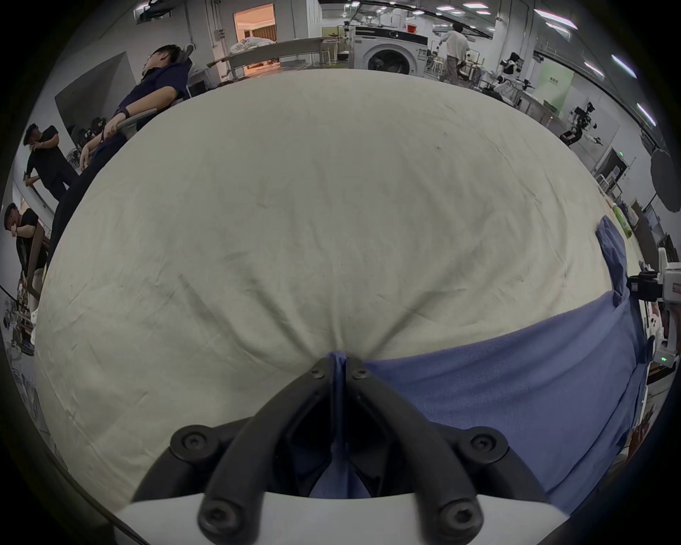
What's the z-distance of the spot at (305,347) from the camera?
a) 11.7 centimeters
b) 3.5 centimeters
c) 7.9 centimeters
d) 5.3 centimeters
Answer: a
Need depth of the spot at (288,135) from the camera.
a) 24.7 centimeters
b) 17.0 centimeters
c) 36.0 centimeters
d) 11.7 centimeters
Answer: b
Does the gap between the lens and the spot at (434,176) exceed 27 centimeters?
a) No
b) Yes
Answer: a
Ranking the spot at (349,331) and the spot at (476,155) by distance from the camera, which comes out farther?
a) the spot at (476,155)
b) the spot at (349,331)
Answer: a
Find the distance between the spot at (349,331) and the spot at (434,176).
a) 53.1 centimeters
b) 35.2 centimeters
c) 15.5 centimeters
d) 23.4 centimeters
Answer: c
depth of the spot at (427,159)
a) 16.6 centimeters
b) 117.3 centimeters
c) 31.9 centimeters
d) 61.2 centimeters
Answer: a
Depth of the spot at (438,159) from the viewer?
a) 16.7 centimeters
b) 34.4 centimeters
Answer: a
